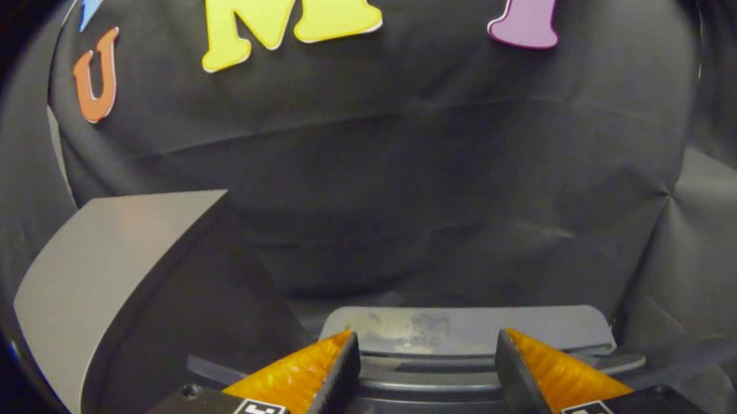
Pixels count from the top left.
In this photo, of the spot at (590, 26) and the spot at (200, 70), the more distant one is the spot at (200, 70).
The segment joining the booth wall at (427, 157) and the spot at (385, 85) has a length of 7.7 in.
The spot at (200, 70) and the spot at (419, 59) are 17.6 in apart.
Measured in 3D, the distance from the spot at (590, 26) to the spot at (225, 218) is 26.7 in.
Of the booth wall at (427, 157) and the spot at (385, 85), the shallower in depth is the spot at (385, 85).
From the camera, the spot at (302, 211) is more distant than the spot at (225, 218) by 18.2 in.
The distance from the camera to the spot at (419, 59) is 19.3 in.
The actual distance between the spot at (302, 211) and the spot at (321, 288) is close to 13.7 in.
